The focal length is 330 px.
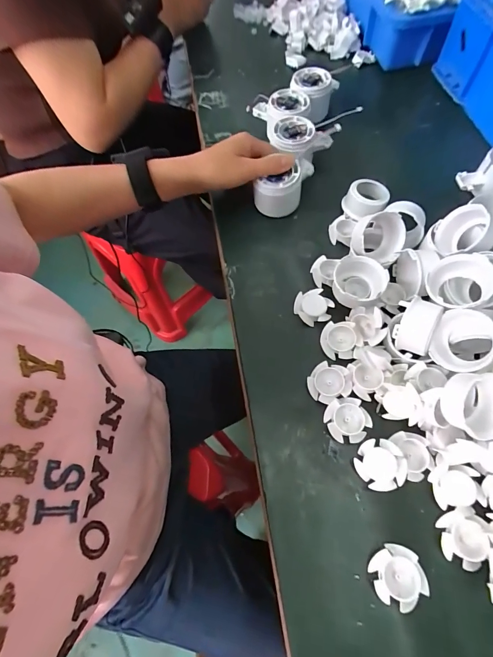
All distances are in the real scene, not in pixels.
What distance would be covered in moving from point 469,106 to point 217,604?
0.789m

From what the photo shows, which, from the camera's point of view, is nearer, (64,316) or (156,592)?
(64,316)

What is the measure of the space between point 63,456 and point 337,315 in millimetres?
274

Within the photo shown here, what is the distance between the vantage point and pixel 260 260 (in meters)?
0.419

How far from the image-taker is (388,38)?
21.31 inches

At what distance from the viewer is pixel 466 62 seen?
48.3 centimetres

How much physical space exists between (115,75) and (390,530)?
2.655ft

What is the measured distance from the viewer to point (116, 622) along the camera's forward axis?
42.2 centimetres

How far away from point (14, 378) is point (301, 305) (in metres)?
0.261

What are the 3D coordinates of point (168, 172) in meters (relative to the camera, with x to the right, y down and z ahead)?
(-0.086, -0.171, 0.366)

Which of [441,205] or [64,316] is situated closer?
[64,316]

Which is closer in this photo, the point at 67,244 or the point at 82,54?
the point at 82,54

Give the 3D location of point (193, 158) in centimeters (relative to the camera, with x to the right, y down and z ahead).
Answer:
(-5.8, -18.7, 36.7)

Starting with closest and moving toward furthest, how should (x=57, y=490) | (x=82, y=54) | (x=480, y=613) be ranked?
(x=57, y=490)
(x=480, y=613)
(x=82, y=54)

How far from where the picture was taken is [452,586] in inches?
10.41

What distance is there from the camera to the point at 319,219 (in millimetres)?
421

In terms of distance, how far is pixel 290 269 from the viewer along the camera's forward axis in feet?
1.334

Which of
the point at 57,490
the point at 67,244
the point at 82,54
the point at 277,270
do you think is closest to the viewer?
the point at 57,490

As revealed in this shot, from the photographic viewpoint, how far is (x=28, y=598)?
172 millimetres

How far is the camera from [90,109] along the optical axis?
504 mm

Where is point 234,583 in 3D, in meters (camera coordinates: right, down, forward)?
(-0.016, 0.345, 0.453)

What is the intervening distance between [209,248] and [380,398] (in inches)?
18.77
